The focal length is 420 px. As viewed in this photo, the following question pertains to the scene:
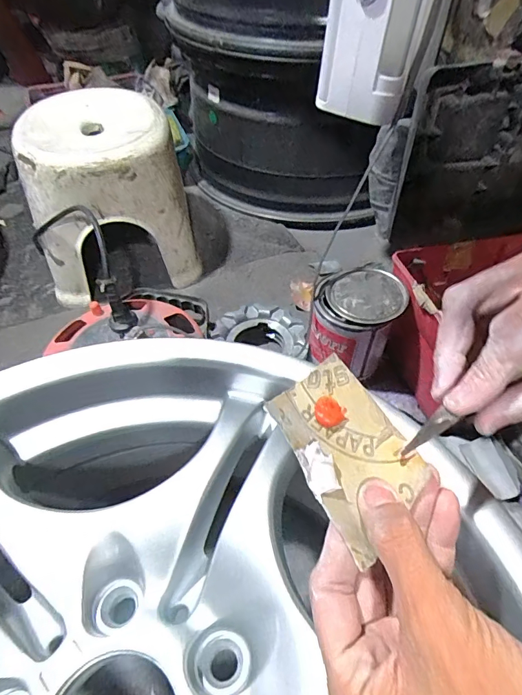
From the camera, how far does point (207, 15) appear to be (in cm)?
63.5

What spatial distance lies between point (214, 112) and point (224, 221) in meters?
0.192

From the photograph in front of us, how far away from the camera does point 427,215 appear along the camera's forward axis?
1.758 ft

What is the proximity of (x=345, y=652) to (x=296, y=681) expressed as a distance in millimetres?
56

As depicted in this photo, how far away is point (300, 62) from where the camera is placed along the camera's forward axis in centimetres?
62.6

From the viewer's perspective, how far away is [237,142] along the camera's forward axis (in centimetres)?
78.5

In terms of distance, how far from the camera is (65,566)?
25.3 cm

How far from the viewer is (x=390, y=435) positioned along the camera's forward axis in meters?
0.212

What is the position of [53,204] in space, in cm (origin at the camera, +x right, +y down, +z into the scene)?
(-27.6, -19.2, 57.1)

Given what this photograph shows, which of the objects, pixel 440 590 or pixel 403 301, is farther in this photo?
pixel 403 301

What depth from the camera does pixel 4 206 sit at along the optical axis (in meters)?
0.858

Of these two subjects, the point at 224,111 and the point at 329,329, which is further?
the point at 224,111

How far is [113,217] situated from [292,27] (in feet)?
1.216

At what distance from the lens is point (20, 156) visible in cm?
56.2

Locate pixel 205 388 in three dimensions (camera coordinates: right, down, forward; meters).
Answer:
(-0.044, 0.033, 0.343)

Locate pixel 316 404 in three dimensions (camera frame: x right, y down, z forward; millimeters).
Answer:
(29, 30, 218)

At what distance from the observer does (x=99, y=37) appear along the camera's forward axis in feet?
3.658

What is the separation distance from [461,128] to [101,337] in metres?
0.484

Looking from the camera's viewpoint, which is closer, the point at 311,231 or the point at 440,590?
the point at 440,590

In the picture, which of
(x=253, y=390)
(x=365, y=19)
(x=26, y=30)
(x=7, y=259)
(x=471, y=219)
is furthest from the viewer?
(x=26, y=30)

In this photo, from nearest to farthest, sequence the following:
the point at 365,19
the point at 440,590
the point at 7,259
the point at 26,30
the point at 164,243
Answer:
1. the point at 440,590
2. the point at 365,19
3. the point at 164,243
4. the point at 7,259
5. the point at 26,30

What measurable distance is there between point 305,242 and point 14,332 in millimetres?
525

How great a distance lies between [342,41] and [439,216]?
237mm
